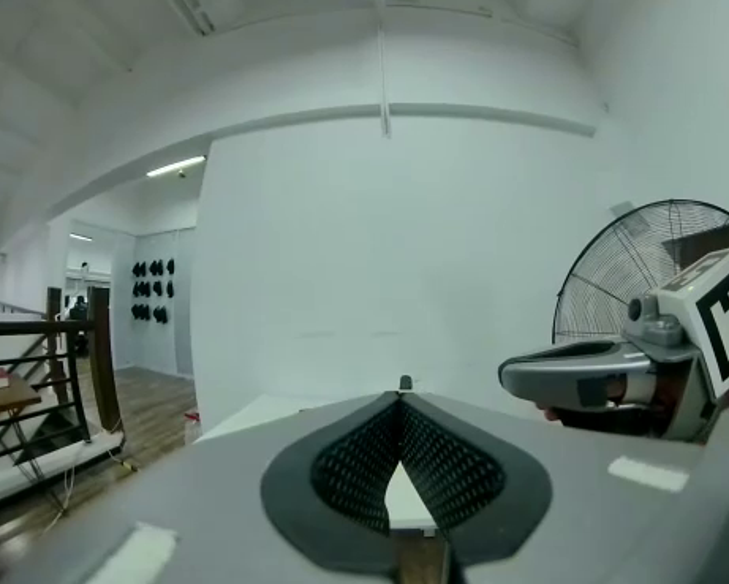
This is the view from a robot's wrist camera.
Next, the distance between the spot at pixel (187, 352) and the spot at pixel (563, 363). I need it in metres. My estimate is 4.241 m.
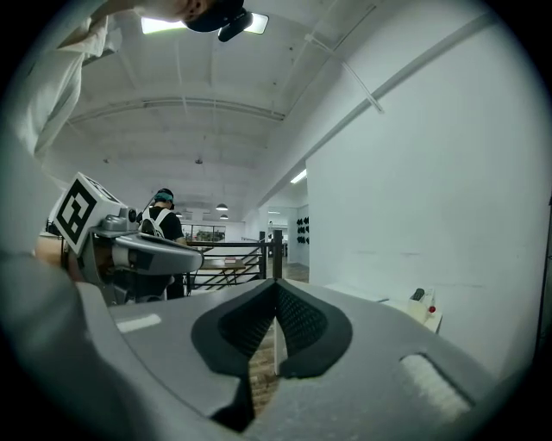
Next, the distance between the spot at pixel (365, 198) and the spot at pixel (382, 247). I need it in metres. My estimate is 0.346 m.
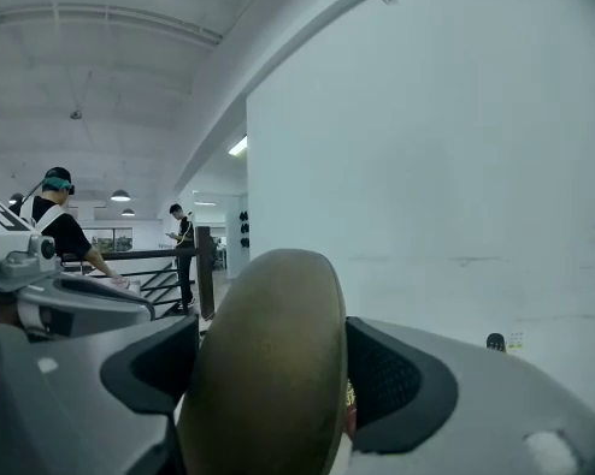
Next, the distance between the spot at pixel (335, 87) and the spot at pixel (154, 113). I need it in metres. My estimate is 3.628 m.
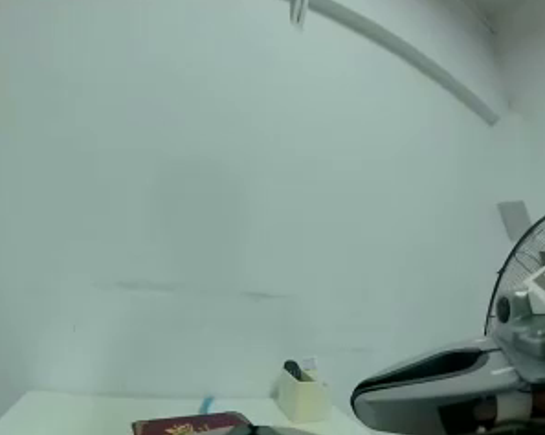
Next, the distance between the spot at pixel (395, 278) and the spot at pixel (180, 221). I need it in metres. My estimate is 0.701 m.
